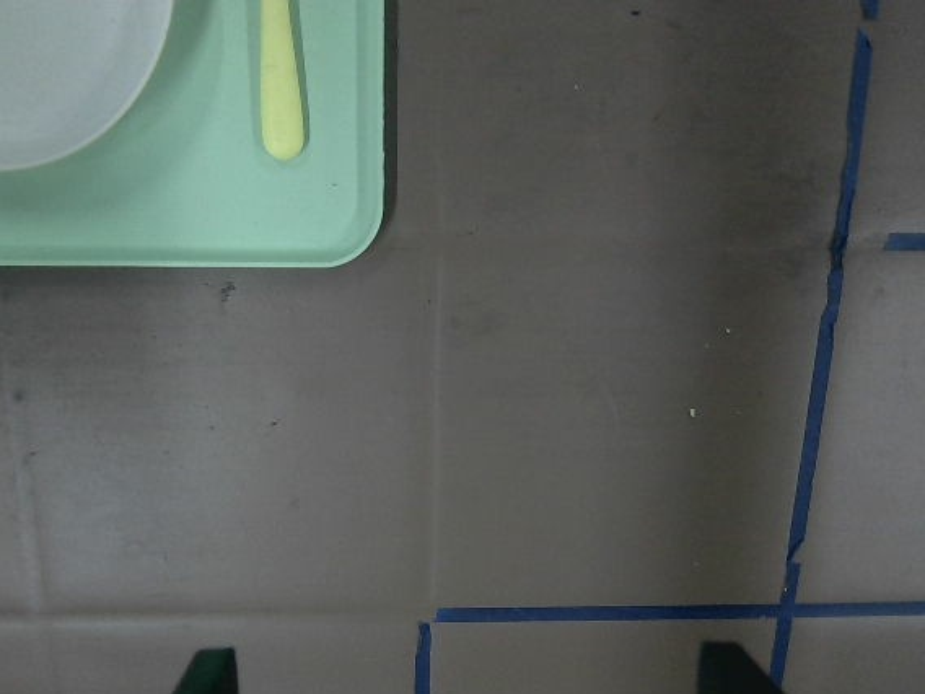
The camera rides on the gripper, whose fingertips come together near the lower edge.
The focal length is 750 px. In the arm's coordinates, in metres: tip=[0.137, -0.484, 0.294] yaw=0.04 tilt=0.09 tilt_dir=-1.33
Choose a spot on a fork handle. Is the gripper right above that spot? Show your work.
Fork handle: pixel (279, 82)
Where the gripper would land: (419, 398)
Gap right in the image ≈ -0.073 m
Gap up in the image ≈ 0.177 m
Image right, in the arm's axes = (cos(yaw), sin(yaw)) = (cos(0.04), sin(0.04)) = (0.999, 0.040)
Image up, in the arm's axes = (-sin(yaw), cos(yaw)) = (-0.040, 0.999)
Move = gap right * image right + gap up * image up = -0.073 * (0.999, 0.040) + 0.177 * (-0.040, 0.999) = (-0.080, 0.174) m
Goal = tip + move = (0.137, -0.484) + (-0.080, 0.174) = (0.057, -0.310) m
Distance to move = sqrt((-0.080)^2 + 0.174^2) = 0.192 m
Lined up (within 0.02 m)? 0.192 >= 0.02, so no
